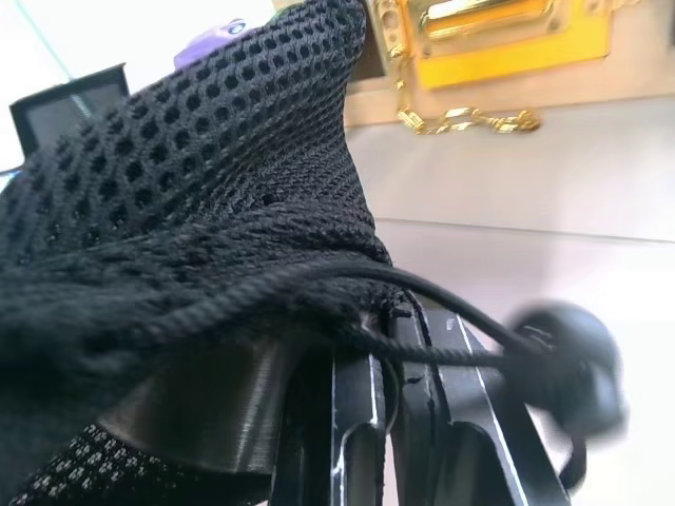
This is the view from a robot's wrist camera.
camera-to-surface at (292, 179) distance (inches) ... 3.4
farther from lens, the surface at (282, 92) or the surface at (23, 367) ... surface at (282, 92)
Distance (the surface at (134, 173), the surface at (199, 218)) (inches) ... 0.5
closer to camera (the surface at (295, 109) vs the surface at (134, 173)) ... surface at (134, 173)
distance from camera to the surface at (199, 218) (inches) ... 2.6
